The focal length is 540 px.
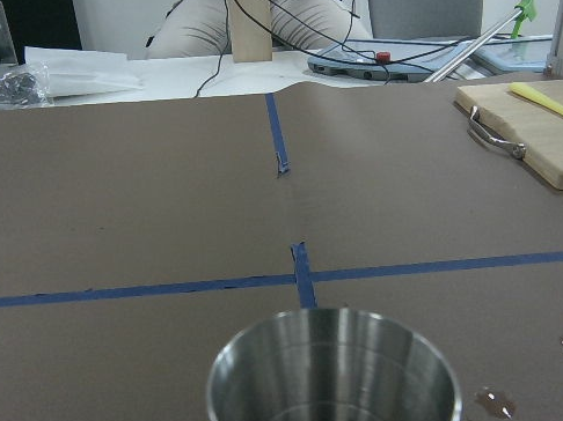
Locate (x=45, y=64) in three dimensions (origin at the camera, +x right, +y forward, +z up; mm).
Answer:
(-454, 1033, 283)

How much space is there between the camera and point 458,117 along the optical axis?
1.901 ft

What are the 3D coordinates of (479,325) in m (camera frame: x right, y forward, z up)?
(0.108, 0.297, -0.063)

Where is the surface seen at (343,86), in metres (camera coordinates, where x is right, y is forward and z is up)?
(0.123, 1.062, 0.247)

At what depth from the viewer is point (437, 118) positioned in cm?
57.9

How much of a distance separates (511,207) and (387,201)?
0.302ft

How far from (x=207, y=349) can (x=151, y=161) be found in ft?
0.88

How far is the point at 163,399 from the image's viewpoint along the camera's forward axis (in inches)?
10.34

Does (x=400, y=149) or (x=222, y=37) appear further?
(x=222, y=37)

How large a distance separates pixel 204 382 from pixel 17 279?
0.16 m

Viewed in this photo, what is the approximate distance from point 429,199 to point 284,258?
136 mm

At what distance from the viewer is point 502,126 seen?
0.52 metres

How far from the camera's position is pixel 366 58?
3.543 feet

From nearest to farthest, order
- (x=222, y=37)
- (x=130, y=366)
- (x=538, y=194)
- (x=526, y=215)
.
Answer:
(x=130, y=366)
(x=526, y=215)
(x=538, y=194)
(x=222, y=37)

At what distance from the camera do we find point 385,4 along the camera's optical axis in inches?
72.76

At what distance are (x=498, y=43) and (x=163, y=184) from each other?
99.5 cm

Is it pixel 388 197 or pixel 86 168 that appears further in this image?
pixel 86 168

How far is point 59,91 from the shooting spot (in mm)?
1034

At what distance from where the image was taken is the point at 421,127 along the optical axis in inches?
21.95

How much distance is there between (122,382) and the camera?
27.4cm

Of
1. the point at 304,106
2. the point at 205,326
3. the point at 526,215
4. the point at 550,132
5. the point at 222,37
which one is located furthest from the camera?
the point at 222,37

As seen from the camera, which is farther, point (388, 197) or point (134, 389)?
point (388, 197)

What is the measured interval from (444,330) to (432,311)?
0.052 feet
